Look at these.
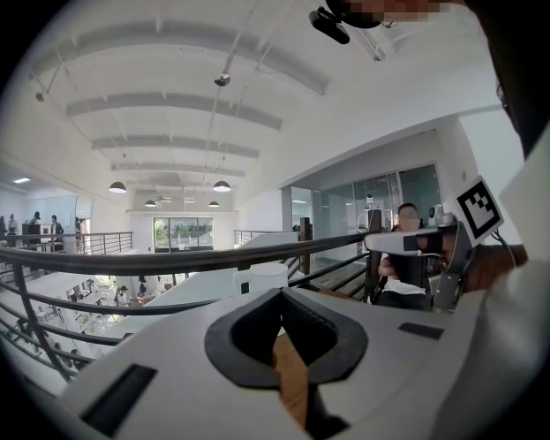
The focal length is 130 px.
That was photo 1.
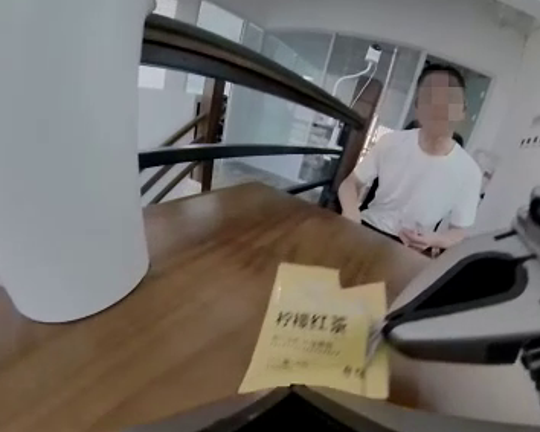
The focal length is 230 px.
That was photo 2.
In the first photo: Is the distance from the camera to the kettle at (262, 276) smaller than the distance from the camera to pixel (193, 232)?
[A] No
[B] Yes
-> B
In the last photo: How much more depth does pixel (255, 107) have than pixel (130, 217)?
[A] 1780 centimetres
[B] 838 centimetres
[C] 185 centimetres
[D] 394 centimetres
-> D
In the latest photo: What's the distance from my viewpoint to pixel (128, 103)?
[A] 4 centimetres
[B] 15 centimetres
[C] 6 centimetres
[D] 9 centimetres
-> B
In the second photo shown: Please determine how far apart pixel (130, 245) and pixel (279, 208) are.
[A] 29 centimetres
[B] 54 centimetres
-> A
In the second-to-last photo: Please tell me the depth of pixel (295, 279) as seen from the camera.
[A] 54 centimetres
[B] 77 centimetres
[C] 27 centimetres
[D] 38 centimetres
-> B
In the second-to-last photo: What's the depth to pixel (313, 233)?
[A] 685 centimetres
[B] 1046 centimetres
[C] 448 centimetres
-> C
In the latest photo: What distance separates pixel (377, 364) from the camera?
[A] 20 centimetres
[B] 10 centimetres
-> B
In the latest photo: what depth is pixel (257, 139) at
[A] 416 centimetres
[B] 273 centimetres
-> A
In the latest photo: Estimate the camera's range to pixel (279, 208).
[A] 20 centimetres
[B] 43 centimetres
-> B
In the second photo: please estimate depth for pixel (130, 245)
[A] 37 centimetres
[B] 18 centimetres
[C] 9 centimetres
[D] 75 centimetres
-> B
